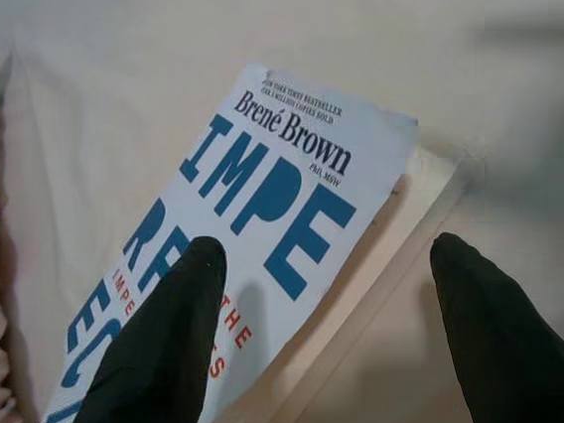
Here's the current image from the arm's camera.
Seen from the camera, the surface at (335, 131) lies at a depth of 16.4 cm.
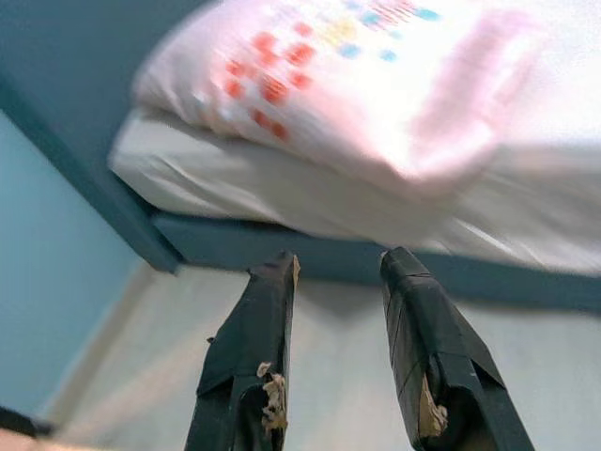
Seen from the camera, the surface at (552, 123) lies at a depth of 49.3 cm.
